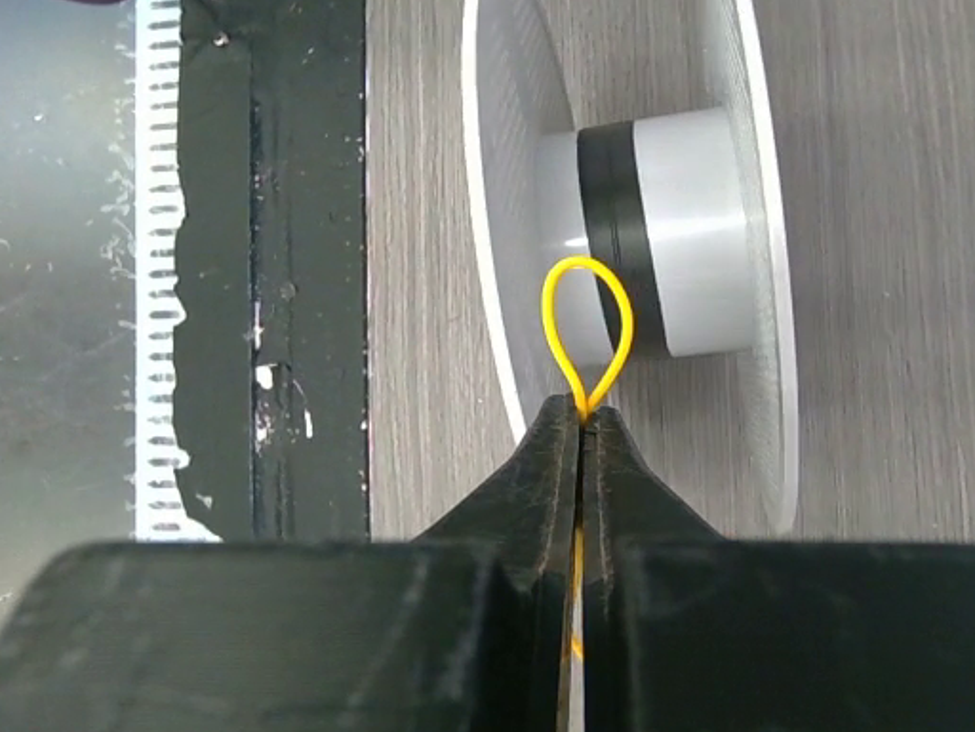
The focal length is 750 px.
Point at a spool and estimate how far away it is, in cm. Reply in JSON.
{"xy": [671, 197], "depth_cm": 21.8}
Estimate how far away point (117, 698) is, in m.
0.030
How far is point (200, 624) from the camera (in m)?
0.032
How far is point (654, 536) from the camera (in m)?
0.082
